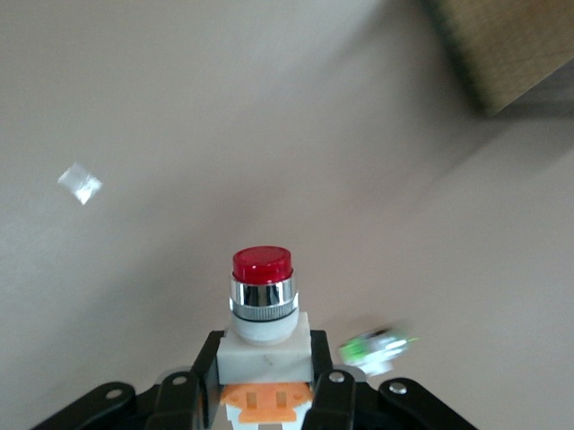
In terms of depth, which comes first from the camera: the point at (514, 355) or the point at (87, 46)? Reply in plain English.

Between the point at (514, 355) and the point at (87, 46), the lens is nearest to the point at (87, 46).

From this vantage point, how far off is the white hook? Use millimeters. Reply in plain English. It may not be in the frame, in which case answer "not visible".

not visible

Between the red button at (262, 304) and the point at (30, 279), what's the distance? Use millimeters. Reply in plain English. It may not be in the frame, in which case answer "not visible".

The red button at (262, 304) and the point at (30, 279) are 318 mm apart.

how far is the point at (178, 36) from the point at (98, 218) in real life
Use millimeters. Reply in plain English.

The segment joining the point at (98, 218) and the point at (178, 36) has a length of 184 mm.

